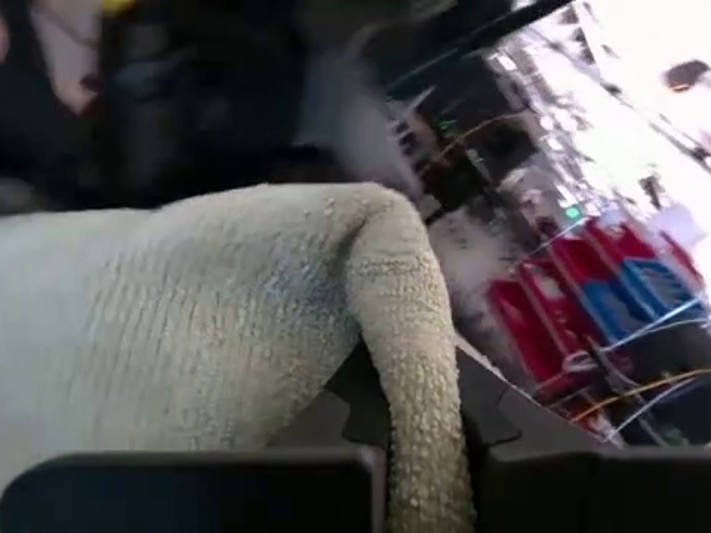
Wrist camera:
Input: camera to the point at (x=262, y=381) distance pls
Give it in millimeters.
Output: approx. 96 mm
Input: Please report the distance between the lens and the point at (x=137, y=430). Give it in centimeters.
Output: approx. 9 cm
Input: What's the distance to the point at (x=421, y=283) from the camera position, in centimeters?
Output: approx. 8 cm
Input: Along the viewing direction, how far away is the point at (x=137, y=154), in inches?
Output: approx. 5 in
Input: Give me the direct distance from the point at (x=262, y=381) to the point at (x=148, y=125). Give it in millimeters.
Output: approx. 83 mm
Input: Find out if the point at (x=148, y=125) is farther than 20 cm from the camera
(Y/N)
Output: N
